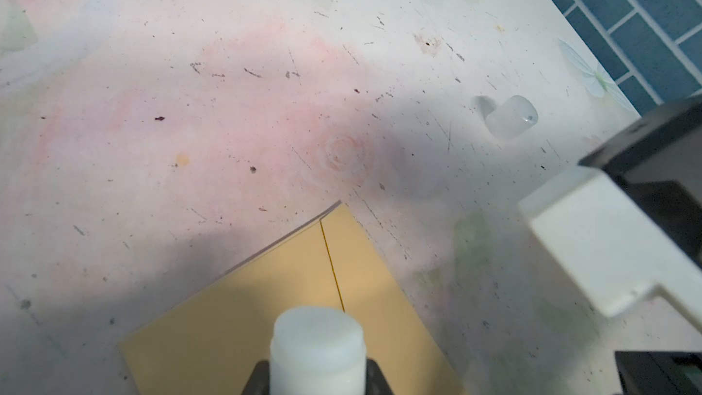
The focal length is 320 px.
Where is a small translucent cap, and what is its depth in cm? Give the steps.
Location: (318, 341)
Endpoints: (272, 339), (363, 339)
Apparent size = 363 − 272 = 91 px
Physical size ≈ 2.1 cm
Distance = focal length × physical size ÷ apparent size = 320 × 2.1 ÷ 91 = 7.4 cm
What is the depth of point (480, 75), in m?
0.289
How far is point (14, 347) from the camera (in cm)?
10.3
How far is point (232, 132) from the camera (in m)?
0.168
